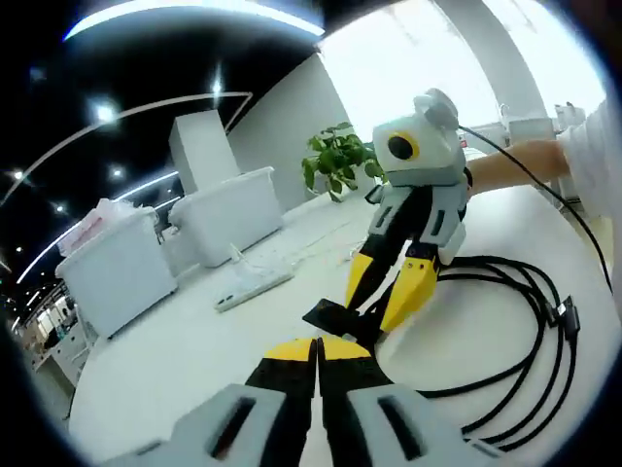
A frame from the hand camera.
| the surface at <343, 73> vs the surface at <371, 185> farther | the surface at <343, 73> |
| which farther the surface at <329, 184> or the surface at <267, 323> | the surface at <329, 184> |
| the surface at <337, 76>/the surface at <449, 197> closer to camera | the surface at <449, 197> |
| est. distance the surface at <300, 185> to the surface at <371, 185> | 97.8 inches |
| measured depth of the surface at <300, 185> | 125.1 inches |
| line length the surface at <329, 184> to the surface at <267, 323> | 31.0 inches |
